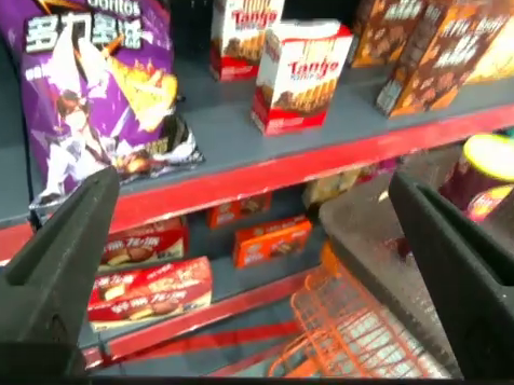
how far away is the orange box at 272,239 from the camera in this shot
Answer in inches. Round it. 31 in.
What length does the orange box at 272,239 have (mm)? 182 mm.
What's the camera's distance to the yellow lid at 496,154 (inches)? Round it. 17 in.
